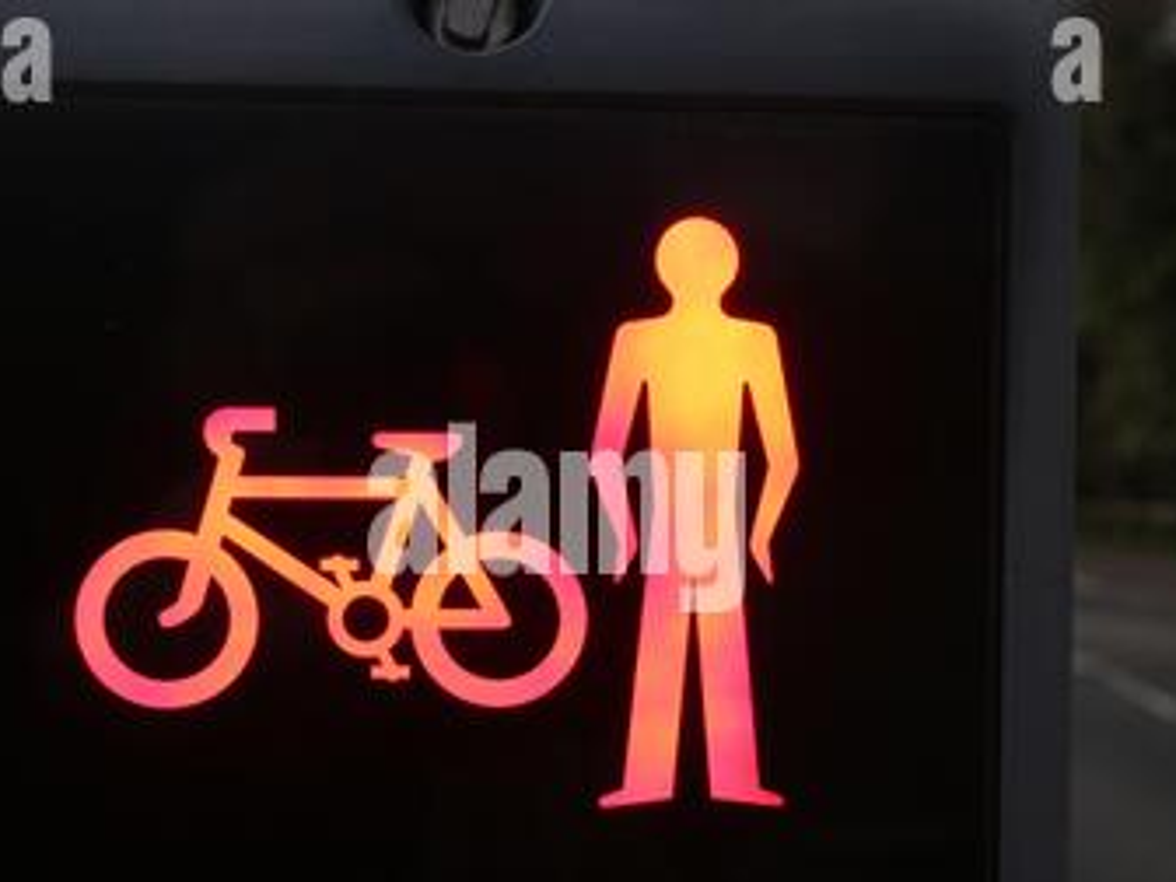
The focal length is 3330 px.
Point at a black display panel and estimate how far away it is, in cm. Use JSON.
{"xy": [421, 782], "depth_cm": 57.6}
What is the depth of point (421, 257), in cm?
57.1
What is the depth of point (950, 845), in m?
0.589
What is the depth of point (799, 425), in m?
0.577
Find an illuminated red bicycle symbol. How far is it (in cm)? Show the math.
Position in the image: (334, 579)
Endpoints: (92, 572), (579, 586)
Span in the image = sqrt((579 - 92)^2 + (586 - 572)^2) = 487 px
Actual span: about 8.3 cm
Depth = focal length * actual span / span in the image = 3330 * 8.3 / 487 = 56.8 cm
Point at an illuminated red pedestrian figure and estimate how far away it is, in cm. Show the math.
Position in the image: (680, 435)
Endpoints: (666, 799), (694, 218)
Span in the image = sqrt((694 - 666)^2 + (799 - 218)^2) = 582 px
Actual span: about 10.0 cm
Depth = focal length * actual span / span in the image = 3330 * 10.0 / 582 = 57.2 cm
